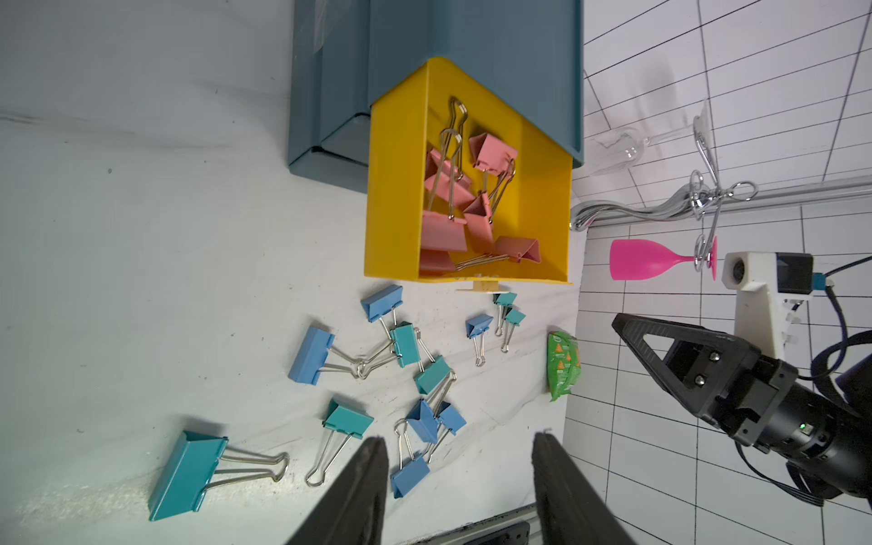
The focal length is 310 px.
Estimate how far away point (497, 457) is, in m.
0.572
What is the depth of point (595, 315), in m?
0.876
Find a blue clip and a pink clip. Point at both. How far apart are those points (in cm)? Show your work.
Blue clip: pixel (379, 303), depth: about 37.0 cm
Pink clip: pixel (492, 152), depth: about 27.0 cm
Difference across the image: about 18.2 cm
Depth difference = 37.0 - 27.0 = 10.0 cm
Distance = sqrt(difference across the image^2 + depth difference^2) = sqrt(18.2^2 + 10.0^2) = 20.8 cm
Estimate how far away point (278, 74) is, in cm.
29.9
